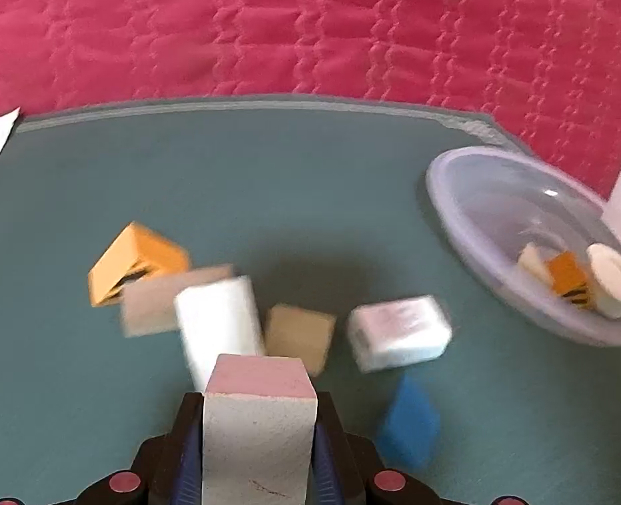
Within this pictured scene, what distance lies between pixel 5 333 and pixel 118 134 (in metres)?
0.25

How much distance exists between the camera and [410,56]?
0.50 meters

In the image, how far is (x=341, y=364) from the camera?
0.637 feet

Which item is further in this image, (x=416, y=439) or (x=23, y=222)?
(x=23, y=222)

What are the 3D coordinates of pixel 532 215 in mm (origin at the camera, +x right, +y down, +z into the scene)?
(203, -37, 335)

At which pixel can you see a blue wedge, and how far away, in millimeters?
(408, 420), 153 millimeters

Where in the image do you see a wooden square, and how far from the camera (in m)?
(298, 337), 0.187 m

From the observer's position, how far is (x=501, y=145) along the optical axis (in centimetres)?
46.6

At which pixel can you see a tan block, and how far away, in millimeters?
(152, 305), 189 millimeters

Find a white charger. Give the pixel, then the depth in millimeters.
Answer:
(399, 330), 188 millimeters

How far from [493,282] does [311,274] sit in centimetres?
11.4

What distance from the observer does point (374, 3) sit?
0.45 m

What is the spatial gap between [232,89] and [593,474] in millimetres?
505

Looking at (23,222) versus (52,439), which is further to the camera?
(23,222)

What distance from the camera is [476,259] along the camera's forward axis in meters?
0.24

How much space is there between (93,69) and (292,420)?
18.41 inches

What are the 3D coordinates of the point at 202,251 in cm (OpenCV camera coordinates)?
(-6.5, -0.1, 24.4)

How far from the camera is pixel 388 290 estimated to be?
0.24m

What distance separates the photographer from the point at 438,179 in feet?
0.93

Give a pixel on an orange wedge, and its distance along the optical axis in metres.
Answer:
[135, 267], 0.194 metres

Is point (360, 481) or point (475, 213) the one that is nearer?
point (360, 481)

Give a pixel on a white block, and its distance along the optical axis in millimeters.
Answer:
(222, 330), 164 millimeters

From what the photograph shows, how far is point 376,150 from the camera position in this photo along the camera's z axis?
387 millimetres
